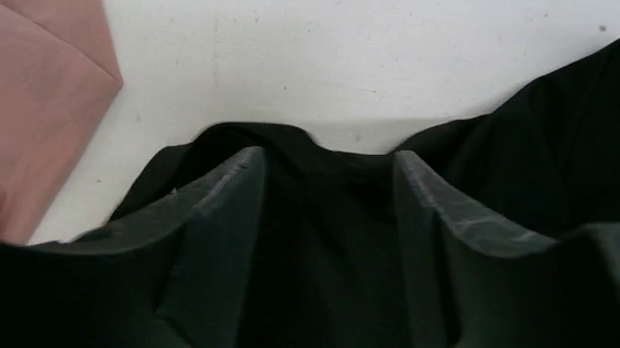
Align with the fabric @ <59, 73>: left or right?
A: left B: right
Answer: A: left
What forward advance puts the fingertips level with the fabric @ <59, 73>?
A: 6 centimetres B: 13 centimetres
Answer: B: 13 centimetres
